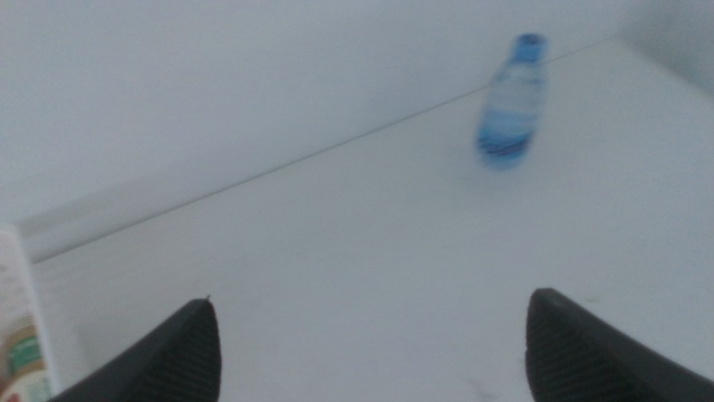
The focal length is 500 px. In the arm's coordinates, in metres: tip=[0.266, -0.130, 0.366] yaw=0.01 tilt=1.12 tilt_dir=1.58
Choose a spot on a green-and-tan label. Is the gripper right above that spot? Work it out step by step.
Green-and-tan label: at (20, 357)
Where the gripper would land: below the picture
Error right in the picture ≈ -0.303 m
Error up in the picture ≈ 0.146 m
Picture right, in the arm's axes = (cos(yaw), sin(yaw)) = (cos(0.01), sin(0.01)) = (1.000, 0.010)
Picture up, in the arm's axes = (-sin(yaw), cos(yaw)) = (-0.010, 1.000)
Move = error right × picture right + error up × picture up = -0.303 × (1.000, 0.010) + 0.146 × (-0.010, 1.000) = (-0.304, 0.143) m
Target = tip + move = (0.266, -0.130) + (-0.304, 0.143) = (-0.038, 0.013) m
Distance to move = √((-0.304)² + 0.143²) = 0.336 m
Lined up (within 0.02 m)? 0.336 ≥ 0.02, so no
